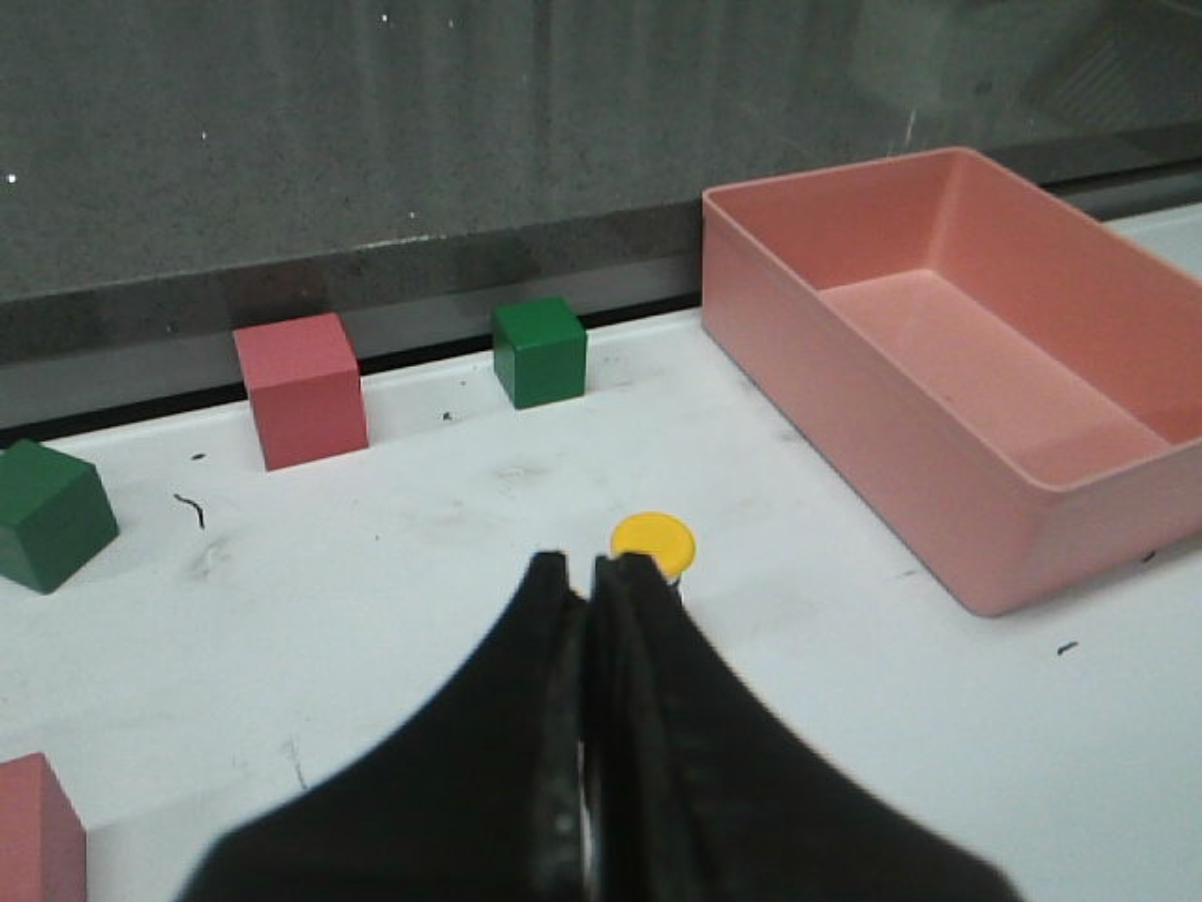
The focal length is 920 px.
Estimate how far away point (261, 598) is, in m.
0.463
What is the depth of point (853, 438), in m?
0.527
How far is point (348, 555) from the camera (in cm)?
48.7
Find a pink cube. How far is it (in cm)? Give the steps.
Pixel: (297, 361)
Endpoints: (288, 321), (322, 458)
Span in pixels = √((322 − 288)² + (458 − 321)²) = 141 px
Real span ≈ 8.2 cm
Depth = focal length × real span / span in pixels = 920 × 8.2 / 141 = 53.5 cm
